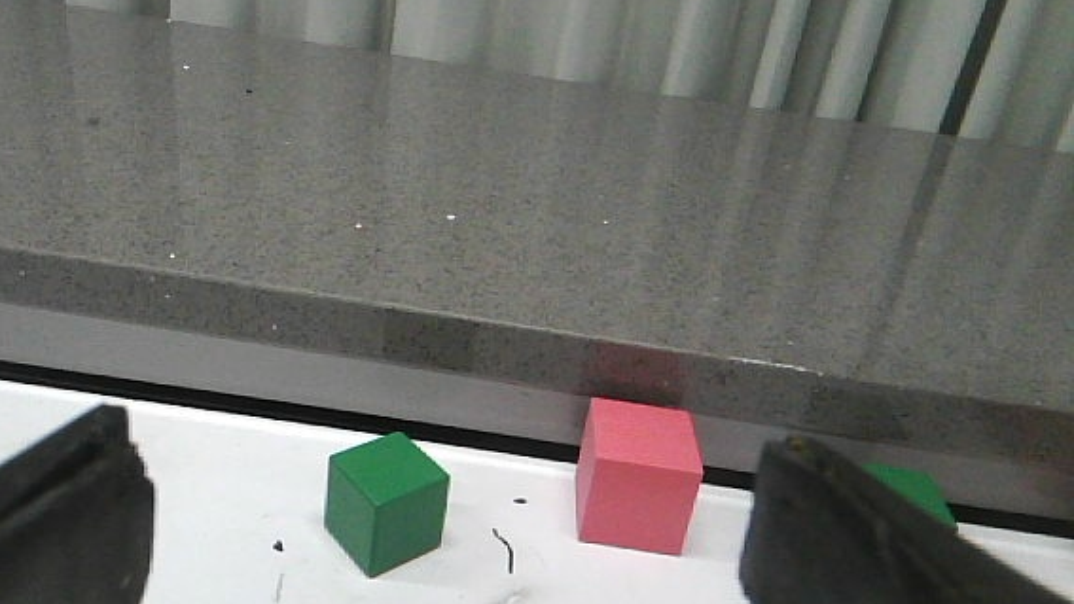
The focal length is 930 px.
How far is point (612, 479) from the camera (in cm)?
51.3
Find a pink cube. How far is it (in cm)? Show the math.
Location: (639, 466)
Opposite edges: (627, 546), (650, 407)
Apparent span = √((650 - 627)² + (546 - 407)²) = 141 px
Actual span ≈ 8.0 cm
Distance = focal length · actual span / apparent span = 930 · 8.0 / 141 = 52.8 cm
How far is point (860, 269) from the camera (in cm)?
70.8
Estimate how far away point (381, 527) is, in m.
0.477
